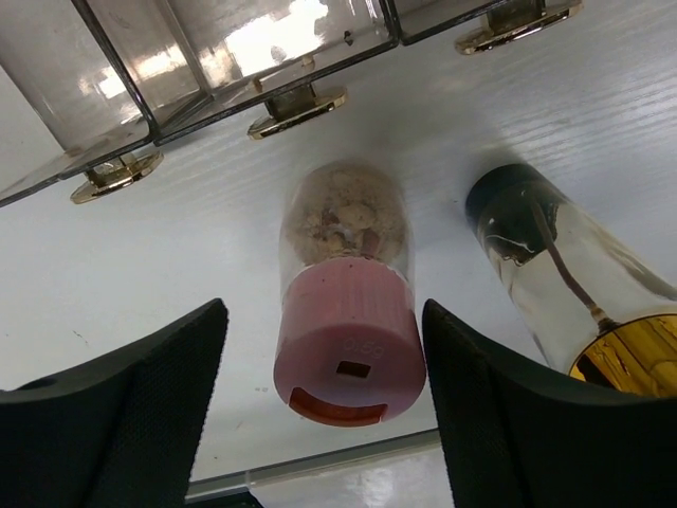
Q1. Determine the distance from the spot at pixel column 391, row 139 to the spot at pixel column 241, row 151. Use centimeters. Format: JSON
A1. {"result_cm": 7.1}

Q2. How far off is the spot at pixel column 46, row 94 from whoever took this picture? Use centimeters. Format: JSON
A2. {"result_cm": 18.4}

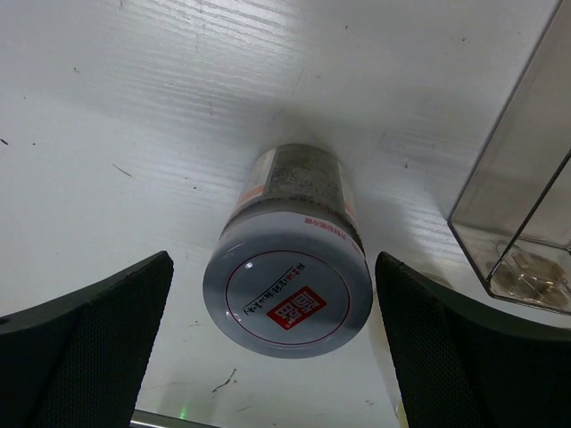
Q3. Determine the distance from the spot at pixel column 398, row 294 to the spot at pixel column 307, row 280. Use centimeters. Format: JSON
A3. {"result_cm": 3.2}

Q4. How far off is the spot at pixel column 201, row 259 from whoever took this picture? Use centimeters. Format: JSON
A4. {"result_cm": 23.6}

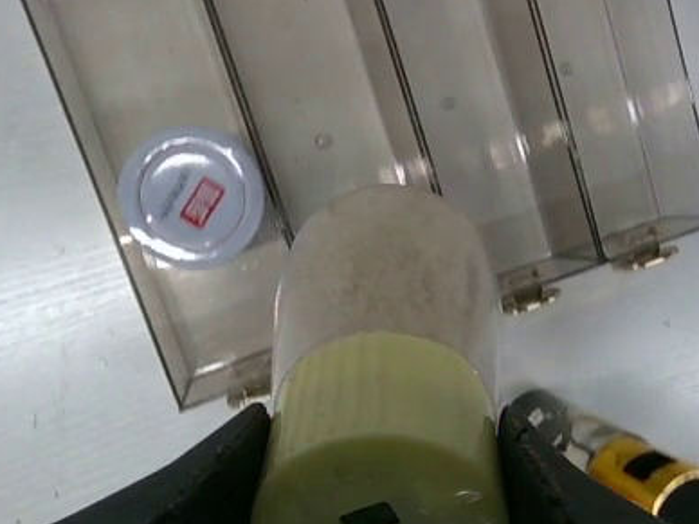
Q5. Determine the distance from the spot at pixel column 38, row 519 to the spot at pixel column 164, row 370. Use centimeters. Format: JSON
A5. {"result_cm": 11.4}

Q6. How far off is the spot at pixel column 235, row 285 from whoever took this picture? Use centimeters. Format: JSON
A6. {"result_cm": 41.5}

